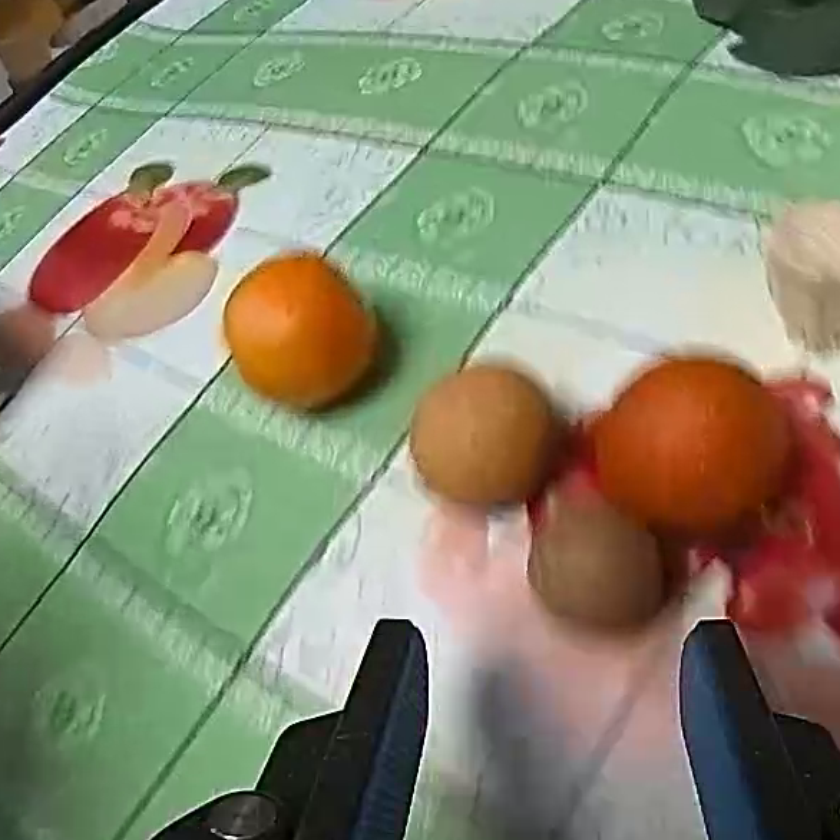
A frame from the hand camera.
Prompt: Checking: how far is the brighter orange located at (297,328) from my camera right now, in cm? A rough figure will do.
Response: Close to 17 cm.

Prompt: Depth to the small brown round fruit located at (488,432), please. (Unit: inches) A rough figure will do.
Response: 6 in from the camera.

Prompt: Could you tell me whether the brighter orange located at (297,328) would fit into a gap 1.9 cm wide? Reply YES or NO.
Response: NO.

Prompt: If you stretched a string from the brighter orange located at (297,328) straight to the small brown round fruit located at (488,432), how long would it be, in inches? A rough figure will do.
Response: ~2 in

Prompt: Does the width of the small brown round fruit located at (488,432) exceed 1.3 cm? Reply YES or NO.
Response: YES.

